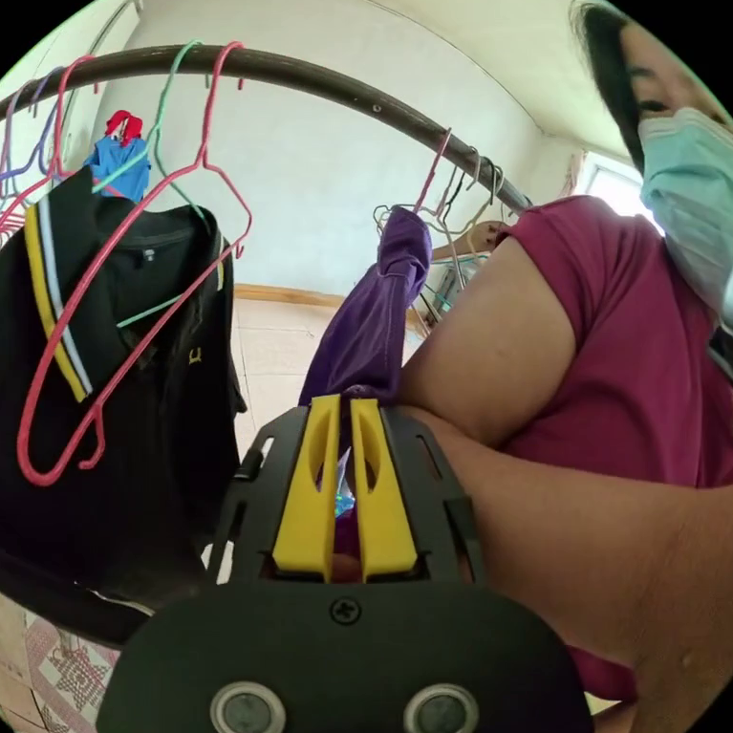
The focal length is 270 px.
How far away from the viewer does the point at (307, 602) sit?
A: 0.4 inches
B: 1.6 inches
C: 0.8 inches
B
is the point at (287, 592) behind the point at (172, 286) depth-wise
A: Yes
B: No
B
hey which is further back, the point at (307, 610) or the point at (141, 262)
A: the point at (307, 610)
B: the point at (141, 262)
B
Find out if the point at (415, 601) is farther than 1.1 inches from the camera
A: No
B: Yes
B
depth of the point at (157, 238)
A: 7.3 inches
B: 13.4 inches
B
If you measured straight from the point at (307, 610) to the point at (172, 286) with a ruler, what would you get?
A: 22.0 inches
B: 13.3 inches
A
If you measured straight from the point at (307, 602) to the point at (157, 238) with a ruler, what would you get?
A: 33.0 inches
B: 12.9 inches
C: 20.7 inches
C
